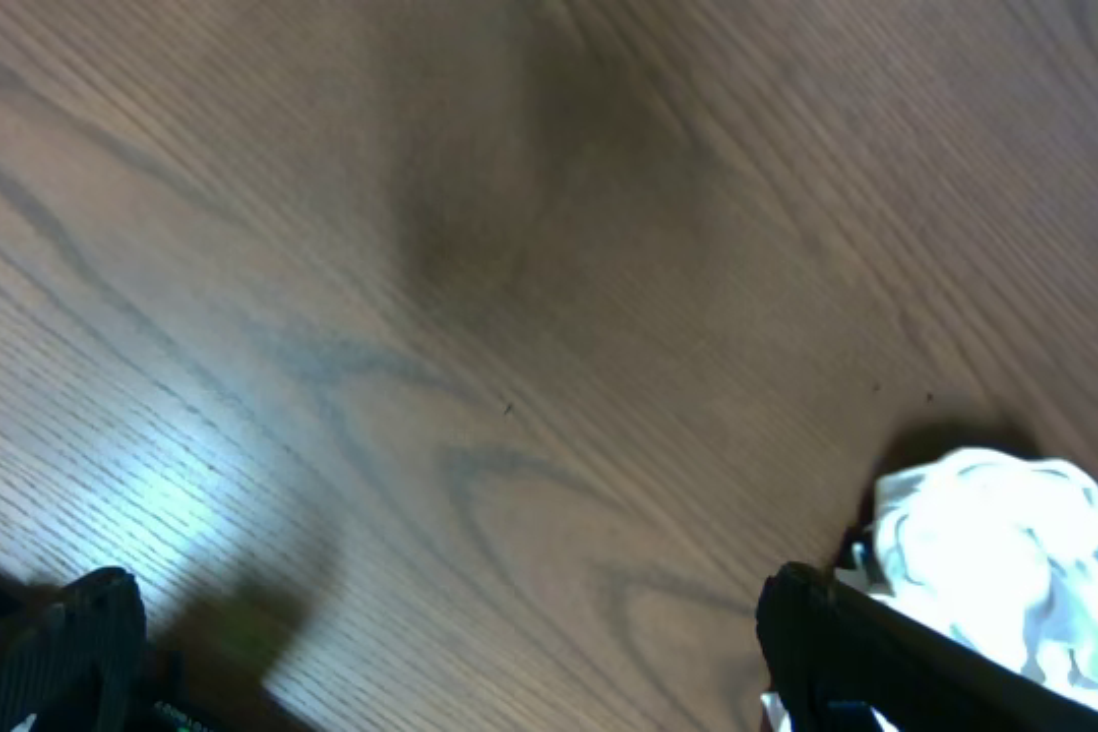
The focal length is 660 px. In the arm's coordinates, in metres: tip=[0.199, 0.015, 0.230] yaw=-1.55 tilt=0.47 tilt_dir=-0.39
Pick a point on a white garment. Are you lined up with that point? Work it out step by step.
White garment: at (985, 515)
Spot straight below the gripper: (355, 418)
Gap right in the picture ≈ 0.346 m
Gap up in the picture ≈ -0.054 m
Picture right, in the arm's axes = (cos(yaw), sin(yaw)) = (cos(-1.55), sin(-1.55)) = (0.021, -1.000)
Picture up, in the arm's axes = (-sin(yaw), cos(yaw)) = (1.000, 0.021)
Move = gap right * picture right + gap up * picture up = 0.346 * (0.021, -1.000) + (-0.054) * (1.000, 0.021) = (-0.047, -0.347) m
Target = tip + move = (0.199, 0.015) + (-0.047, -0.347) = (0.152, -0.332) m
Length of the move = sqrt((-0.047)^2 + (-0.347)^2) = 0.350 m
Lined up (within 0.02 m)? 0.350 >= 0.02, so no
